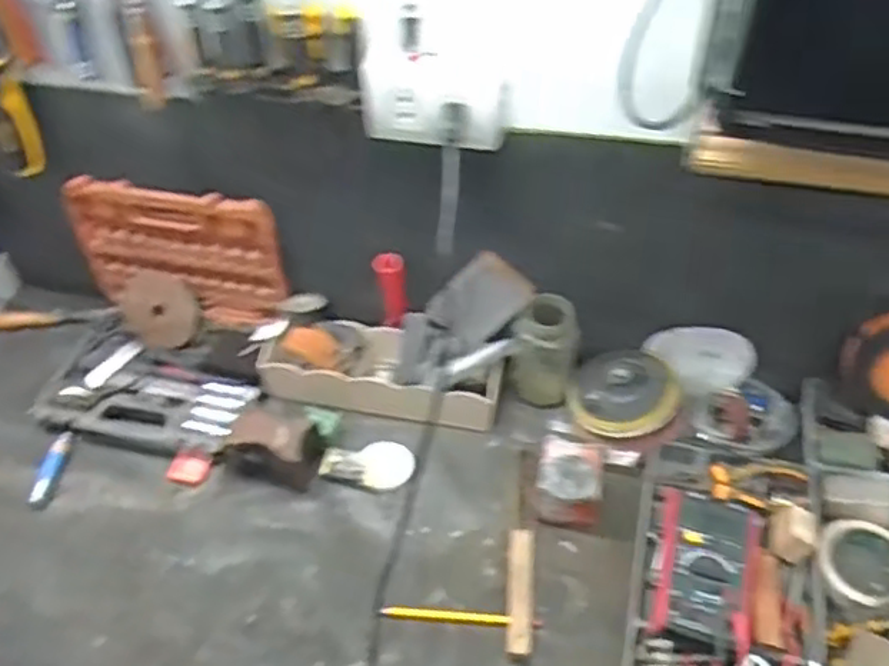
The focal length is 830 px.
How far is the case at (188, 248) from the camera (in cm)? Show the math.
Endpoints: (73, 234), (282, 263)
Real size: about 25.8 cm
Size in the image = sqrt((282 - 73)^2 + (263 - 234)^2) = 211 px
Depth = focal length * real size / size in the image = 830 * 25.8 / 211 = 101.5 cm
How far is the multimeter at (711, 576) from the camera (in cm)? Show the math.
Endpoints: (728, 502), (710, 659)
Real size: about 15.2 cm
Size in the image = sqrt((728 - 710)^2 + (659 - 502)^2) = 158 px
Depth = focal length * real size / size in the image = 830 * 15.2 / 158 = 79.8 cm
